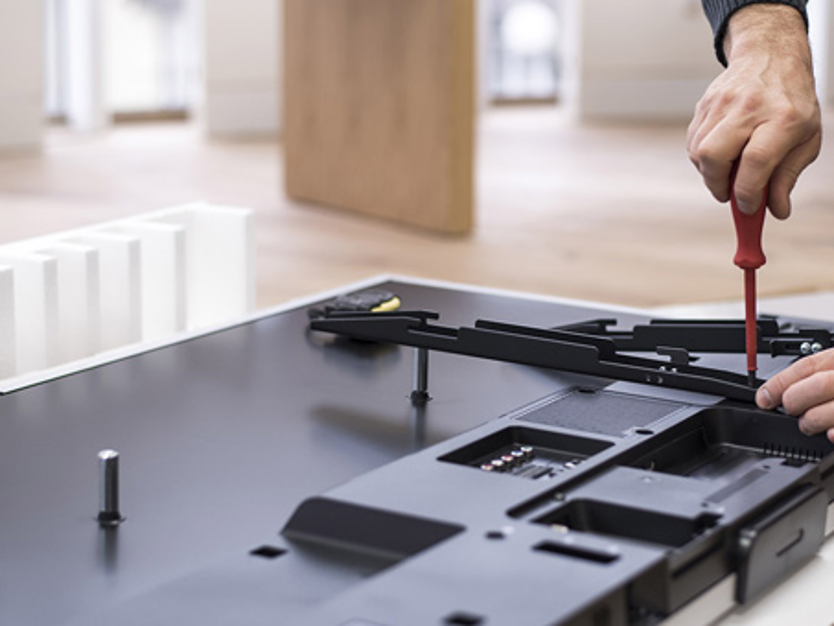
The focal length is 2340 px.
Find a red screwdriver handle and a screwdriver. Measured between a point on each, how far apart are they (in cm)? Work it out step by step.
Red screwdriver handle: at (748, 231), depth ≈ 172.2 cm
Screwdriver: at (750, 267), depth ≈ 174.0 cm
Difference in the image plane ≈ 2.7 cm
Depth difference = 174.0 - 172.2 = 1.8 cm
Total distance = √(difference in the image plane² + depth difference²) = √(2.7² + 1.8²) = 3.2 cm
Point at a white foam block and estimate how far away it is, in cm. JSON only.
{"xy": [218, 262], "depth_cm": 253.9}
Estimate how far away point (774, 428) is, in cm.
180.3
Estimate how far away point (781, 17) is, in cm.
189.0
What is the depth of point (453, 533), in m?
1.544
